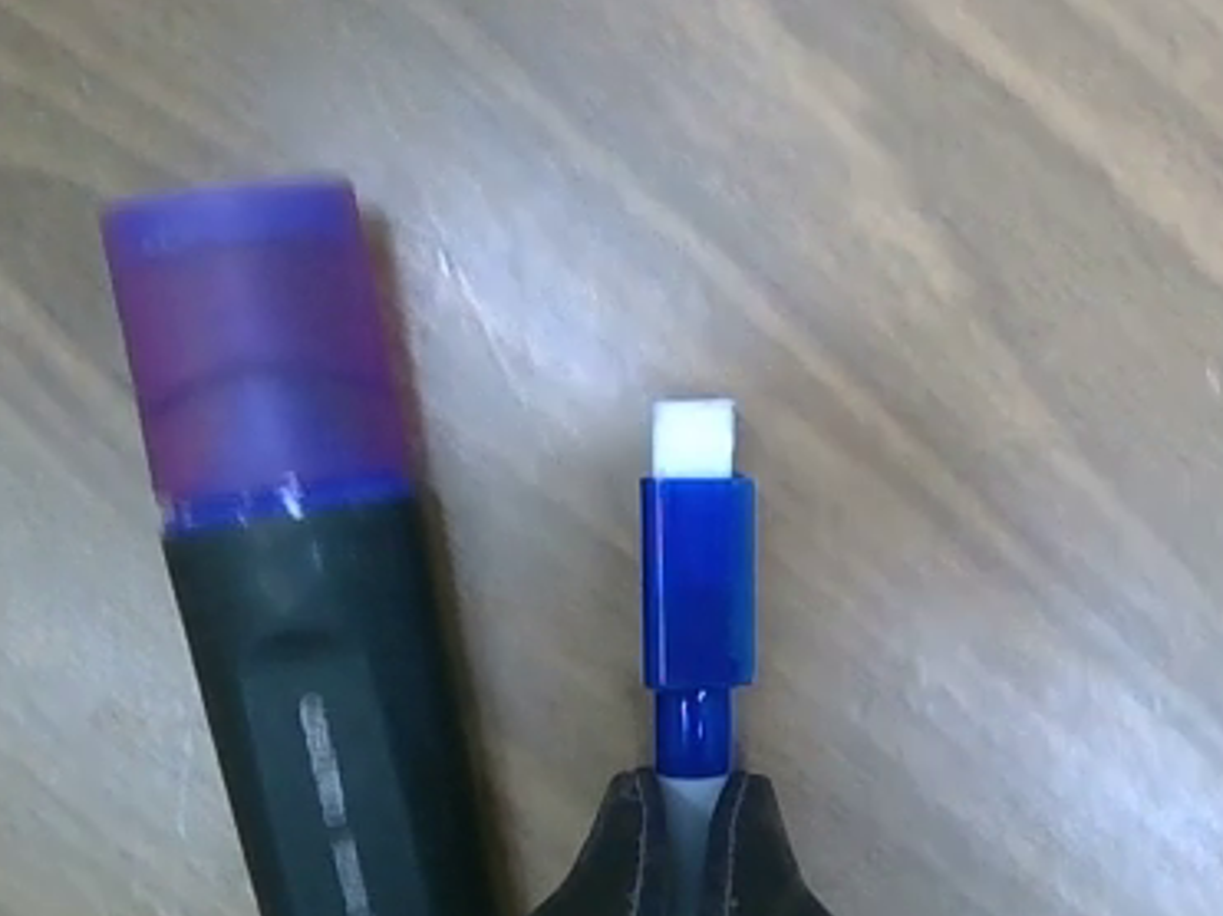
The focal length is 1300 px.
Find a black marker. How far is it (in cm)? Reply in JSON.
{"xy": [242, 281], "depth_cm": 12.9}
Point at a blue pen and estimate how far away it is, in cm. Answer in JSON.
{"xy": [697, 499], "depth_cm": 13.5}
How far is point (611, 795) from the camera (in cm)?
13.9
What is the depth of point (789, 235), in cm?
14.7
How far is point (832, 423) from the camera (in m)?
0.150
